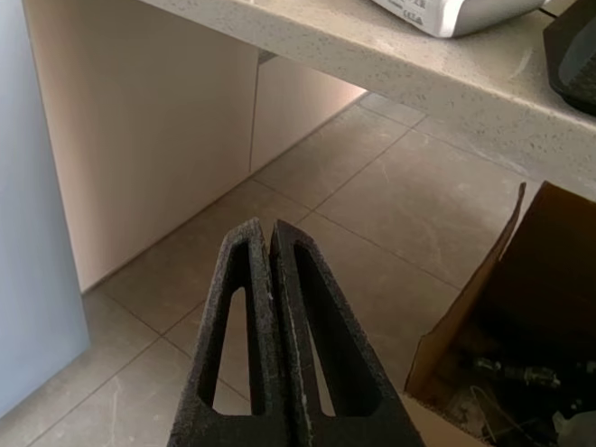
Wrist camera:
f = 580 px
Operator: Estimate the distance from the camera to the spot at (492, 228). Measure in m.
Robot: approx. 1.780m
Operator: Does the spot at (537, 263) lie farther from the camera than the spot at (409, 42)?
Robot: yes
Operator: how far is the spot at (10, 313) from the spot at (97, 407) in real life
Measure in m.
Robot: approx. 0.301m
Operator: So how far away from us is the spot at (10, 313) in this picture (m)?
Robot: approx. 0.967m
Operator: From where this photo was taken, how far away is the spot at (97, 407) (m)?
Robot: approx. 1.147m
